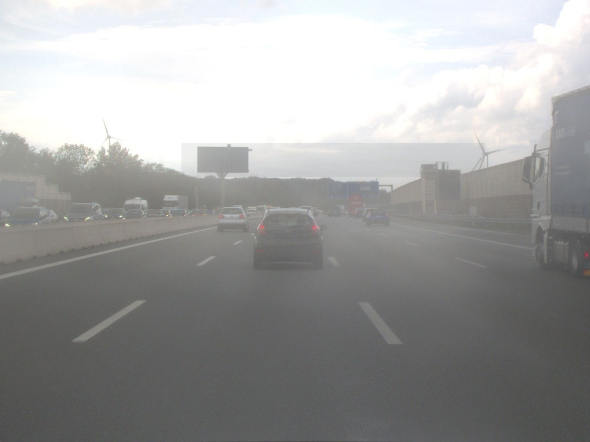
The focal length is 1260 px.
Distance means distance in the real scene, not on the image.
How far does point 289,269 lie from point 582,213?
21.8 ft

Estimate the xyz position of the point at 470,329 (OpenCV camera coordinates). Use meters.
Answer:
(2.16, 1.33, 15.59)

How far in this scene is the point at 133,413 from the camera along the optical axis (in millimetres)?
9265

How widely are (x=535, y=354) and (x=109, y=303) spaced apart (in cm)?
823

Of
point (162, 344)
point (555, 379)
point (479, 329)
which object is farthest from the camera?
point (479, 329)

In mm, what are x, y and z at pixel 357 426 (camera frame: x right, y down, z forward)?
(437, 1423, 8807)

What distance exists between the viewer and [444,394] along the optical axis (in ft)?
33.3

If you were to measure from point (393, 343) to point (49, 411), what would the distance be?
541 centimetres

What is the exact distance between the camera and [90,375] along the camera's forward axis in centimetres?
1127

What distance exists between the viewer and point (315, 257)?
28356 mm

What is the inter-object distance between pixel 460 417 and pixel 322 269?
1937cm

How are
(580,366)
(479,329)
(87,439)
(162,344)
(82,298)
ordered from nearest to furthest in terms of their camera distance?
(87,439)
(580,366)
(162,344)
(479,329)
(82,298)

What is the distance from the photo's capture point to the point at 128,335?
576 inches

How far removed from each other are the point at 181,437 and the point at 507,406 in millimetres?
2709

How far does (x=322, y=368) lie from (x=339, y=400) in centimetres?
193

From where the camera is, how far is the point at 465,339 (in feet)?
47.1

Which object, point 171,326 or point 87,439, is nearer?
point 87,439

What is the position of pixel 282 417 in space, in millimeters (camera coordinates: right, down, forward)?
(-91, 1395, 9008)

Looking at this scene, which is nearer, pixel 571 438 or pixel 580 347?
pixel 571 438

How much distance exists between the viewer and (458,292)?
861 inches

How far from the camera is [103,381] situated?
10750 mm

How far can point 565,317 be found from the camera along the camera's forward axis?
685 inches
